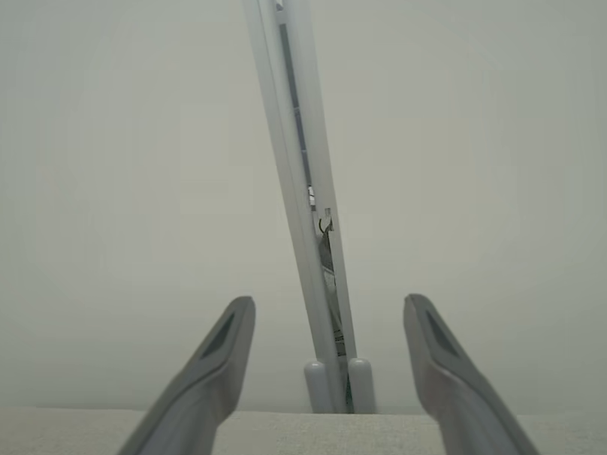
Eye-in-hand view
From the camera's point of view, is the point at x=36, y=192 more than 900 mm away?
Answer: Nope
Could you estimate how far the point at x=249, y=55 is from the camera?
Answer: 527 mm
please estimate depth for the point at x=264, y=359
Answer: 618 mm
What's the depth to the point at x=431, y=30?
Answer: 464 mm
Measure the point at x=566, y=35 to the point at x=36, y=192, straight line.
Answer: 796 mm
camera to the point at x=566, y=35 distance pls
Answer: 425 mm
